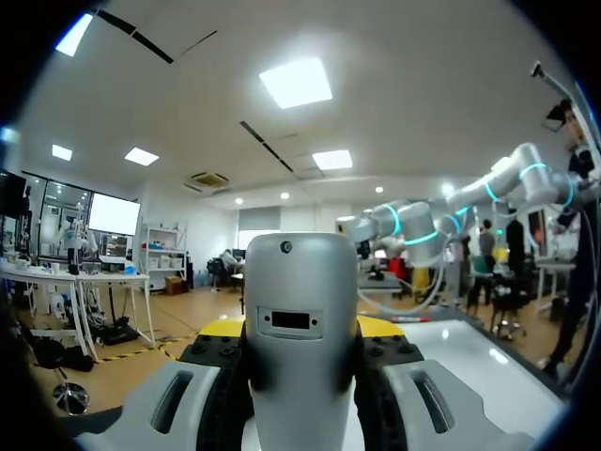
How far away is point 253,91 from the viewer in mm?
1690

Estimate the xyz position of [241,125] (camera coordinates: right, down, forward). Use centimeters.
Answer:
(-84.2, -142.4, 227.7)

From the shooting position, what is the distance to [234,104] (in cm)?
186.1

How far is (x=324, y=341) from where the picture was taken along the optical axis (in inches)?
2.72

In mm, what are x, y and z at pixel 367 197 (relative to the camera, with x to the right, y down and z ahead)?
(1593, -888, 4860)

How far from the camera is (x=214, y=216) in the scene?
5.27 m

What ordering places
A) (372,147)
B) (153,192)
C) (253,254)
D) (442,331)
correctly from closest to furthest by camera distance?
1. (253,254)
2. (442,331)
3. (372,147)
4. (153,192)

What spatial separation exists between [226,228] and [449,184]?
19.903 feet

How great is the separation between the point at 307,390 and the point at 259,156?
3459 millimetres

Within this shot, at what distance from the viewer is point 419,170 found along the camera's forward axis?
10.943ft

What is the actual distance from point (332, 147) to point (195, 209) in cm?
388.5

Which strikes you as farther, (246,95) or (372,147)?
(372,147)

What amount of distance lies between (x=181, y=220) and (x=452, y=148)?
5973 mm

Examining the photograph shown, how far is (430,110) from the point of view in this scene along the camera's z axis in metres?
1.73

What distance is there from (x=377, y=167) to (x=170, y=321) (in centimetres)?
426.7

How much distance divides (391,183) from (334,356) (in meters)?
4.40

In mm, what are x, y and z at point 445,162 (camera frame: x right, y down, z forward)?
(2592, -1303, 2839)

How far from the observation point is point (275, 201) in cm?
522.4

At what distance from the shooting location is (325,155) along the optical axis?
122.44 inches

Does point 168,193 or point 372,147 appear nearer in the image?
point 372,147

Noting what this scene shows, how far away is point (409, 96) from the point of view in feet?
5.26

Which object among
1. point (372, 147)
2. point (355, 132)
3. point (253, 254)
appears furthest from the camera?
point (372, 147)

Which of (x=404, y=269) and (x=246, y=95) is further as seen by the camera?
(x=404, y=269)
